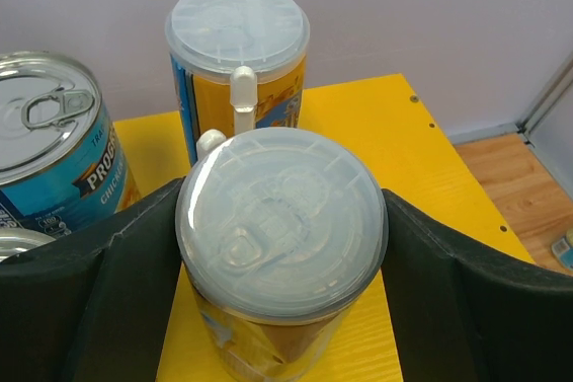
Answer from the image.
What's the white lid @ [282, 225]'s width? A rough figure will do.
Answer: 63 millimetres
Estimate the real-world distance between the white lid @ [282, 225] and the tin @ [227, 26]. A rough figure will do.
Answer: 97 millimetres
which one closer to camera, the tin @ [227, 26] or the white lid @ [282, 225]?
Answer: The white lid
